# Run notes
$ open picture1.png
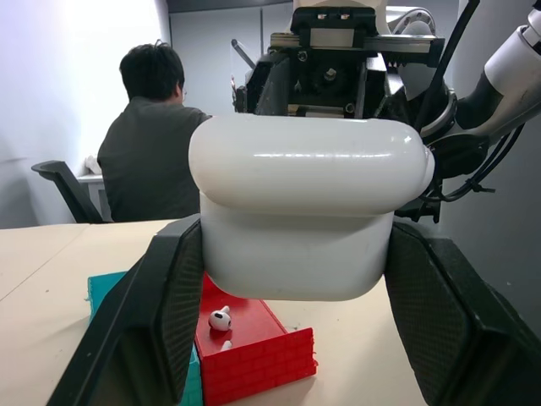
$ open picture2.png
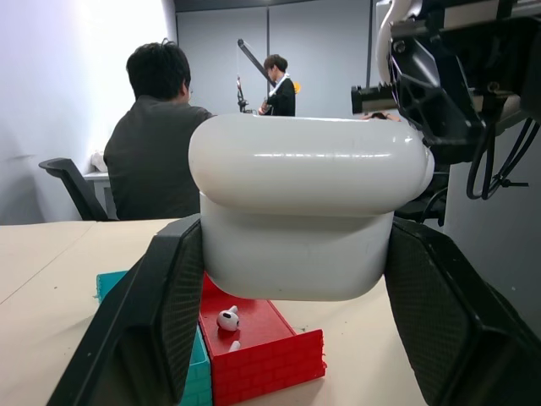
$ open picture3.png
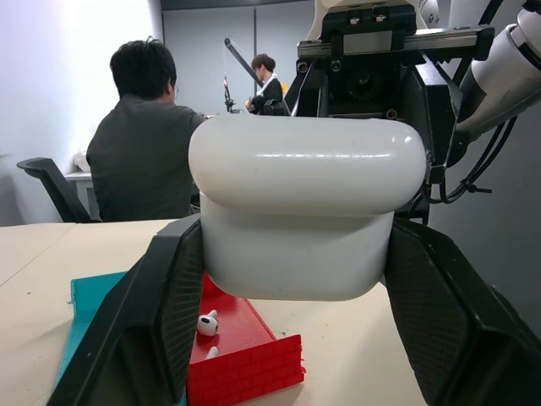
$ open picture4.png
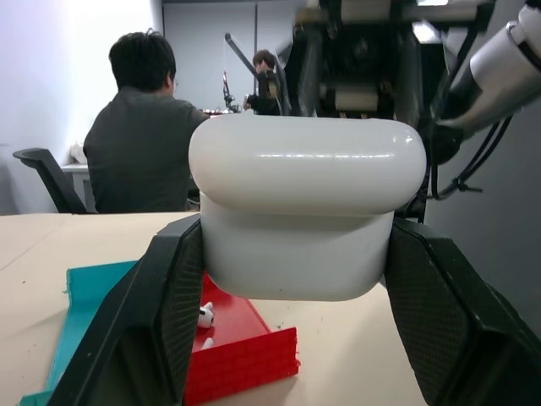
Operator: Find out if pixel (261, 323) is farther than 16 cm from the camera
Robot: Yes
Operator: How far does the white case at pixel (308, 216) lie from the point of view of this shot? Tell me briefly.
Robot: Estimated at 8.3 cm.
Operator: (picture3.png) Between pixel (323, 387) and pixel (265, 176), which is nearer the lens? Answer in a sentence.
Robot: That would be pixel (265, 176).
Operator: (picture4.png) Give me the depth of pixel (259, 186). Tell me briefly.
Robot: Roughly 7.3 cm from the viewpoint.
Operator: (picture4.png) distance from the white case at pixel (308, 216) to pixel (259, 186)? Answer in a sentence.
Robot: I get 1.7 cm.
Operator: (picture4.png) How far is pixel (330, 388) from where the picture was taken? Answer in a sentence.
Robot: Pixel (330, 388) sits about 23.6 cm away.
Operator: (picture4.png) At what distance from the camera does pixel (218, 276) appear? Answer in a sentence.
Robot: It's 9.0 cm away.
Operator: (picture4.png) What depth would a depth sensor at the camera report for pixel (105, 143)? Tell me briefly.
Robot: Approximately 92.0 cm.
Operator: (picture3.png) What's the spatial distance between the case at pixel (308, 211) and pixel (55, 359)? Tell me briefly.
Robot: approx 29.5 cm
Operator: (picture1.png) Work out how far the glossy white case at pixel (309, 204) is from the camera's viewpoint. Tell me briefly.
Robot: 7.6 cm from the camera.
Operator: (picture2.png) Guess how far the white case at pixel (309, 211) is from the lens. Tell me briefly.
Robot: Roughly 7.8 cm.
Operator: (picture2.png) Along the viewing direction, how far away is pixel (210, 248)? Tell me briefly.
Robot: Roughly 8.8 cm.
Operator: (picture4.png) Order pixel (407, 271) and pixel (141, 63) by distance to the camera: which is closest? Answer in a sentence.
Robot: Pixel (407, 271) is closer.
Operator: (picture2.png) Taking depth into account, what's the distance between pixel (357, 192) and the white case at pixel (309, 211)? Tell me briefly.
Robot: Around 1.2 cm.
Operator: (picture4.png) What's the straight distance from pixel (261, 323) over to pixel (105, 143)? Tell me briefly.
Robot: Roughly 82.1 cm.
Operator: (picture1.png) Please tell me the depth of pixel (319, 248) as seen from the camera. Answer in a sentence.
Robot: I'd say 8.5 cm.
